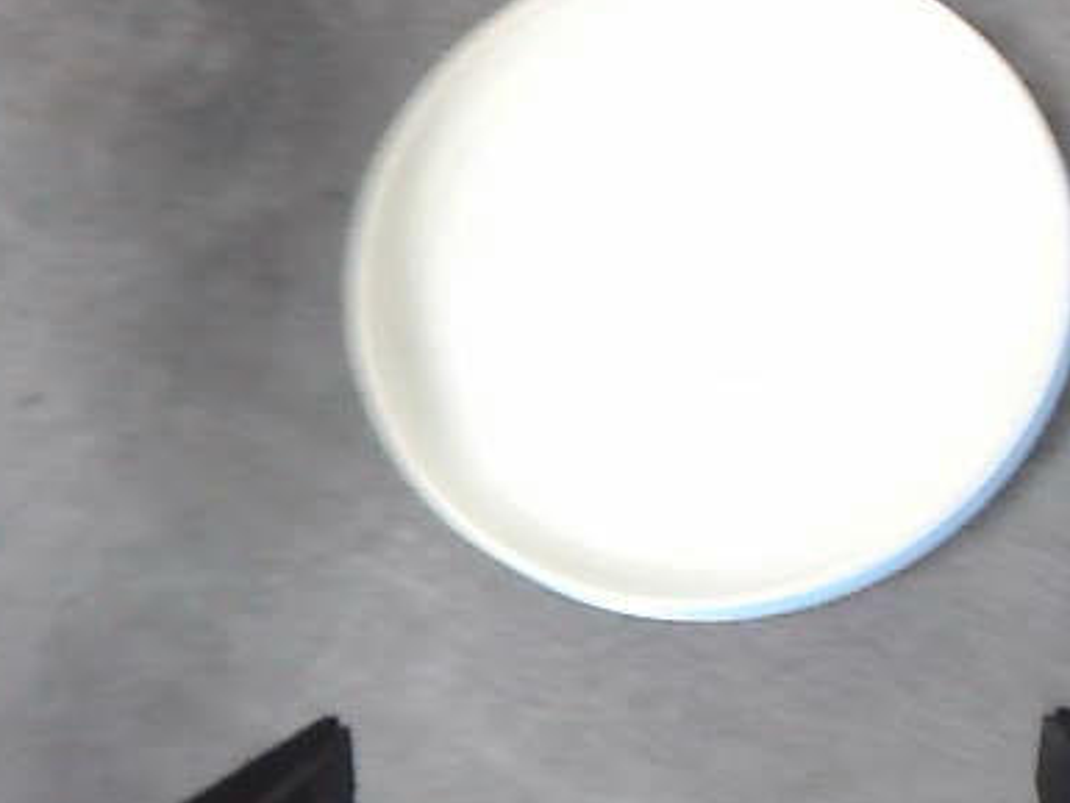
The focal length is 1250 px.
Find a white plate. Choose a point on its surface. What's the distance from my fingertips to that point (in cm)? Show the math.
Where the fingertips would meet: at (704, 755), depth ~ 12.3 cm
White plate: at (712, 279), depth ~ 38.5 cm
Forward = object depth - fingertip depth = 38.5 - 12.3 = 26.2 cm
Right of the fingertips ~ 0.5 cm
Down from the fingertips ~ -8.4 cm
Straight-line distance = sqrt(forward**2 + right**2 + down**2) = sqrt(26.2**2 + 0.5**2 + (-8.4)**2) = 27.5 cm
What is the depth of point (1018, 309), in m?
0.354
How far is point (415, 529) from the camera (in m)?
0.383
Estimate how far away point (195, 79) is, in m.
0.445
